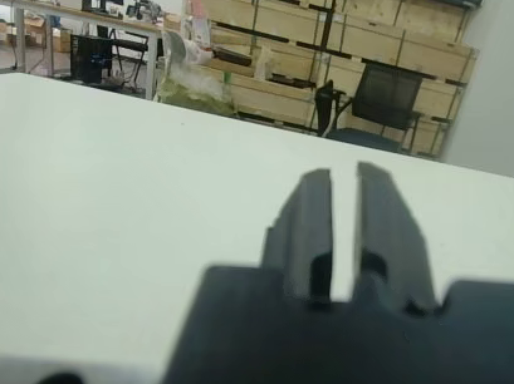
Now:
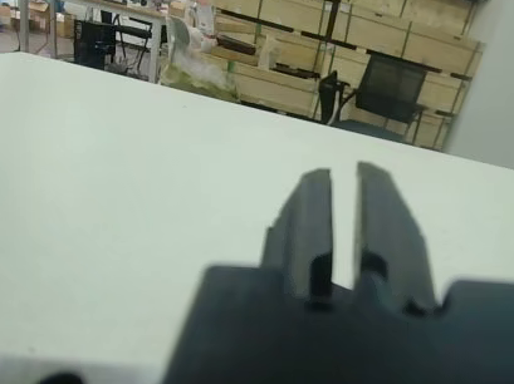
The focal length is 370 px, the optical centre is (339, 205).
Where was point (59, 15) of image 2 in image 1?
[55, 30]
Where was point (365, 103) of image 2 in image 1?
[361, 111]
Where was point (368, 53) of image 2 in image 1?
[363, 61]
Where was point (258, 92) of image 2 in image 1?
[255, 102]
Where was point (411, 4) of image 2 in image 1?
[404, 12]
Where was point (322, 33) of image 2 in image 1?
[317, 43]
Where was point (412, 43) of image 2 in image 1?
[407, 50]
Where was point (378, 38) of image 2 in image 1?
[373, 46]
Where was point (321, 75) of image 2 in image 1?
[317, 85]
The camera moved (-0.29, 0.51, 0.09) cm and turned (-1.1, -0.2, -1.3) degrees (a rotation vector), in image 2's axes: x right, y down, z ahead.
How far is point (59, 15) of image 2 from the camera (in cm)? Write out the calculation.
Match in image 1: (55, 30)
Lens distortion: small
Without the rotation = (55, 30) rotated by (1.1, 0.2, 1.3) degrees = (59, 15)
Shift in x = 59 − 59 = 0 px, too small to triangulate
Estimated depth ≈ 291.0 cm
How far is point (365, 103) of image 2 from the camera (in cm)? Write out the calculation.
Match in image 1: (361, 111)
Lens distortion: small
Without the rotation = (361, 111) rotated by (1.1, 0.2, 1.3) degrees = (365, 104)
Shift in y = 104 − 103 = 1 px, too small to triangulate
Estimated depth ≈ 229.9 cm
